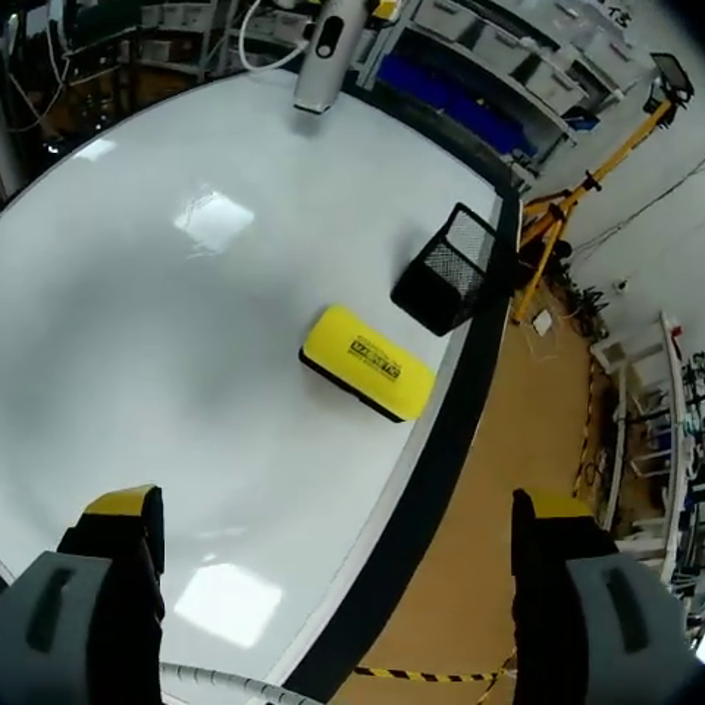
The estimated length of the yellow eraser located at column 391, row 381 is 109 mm.
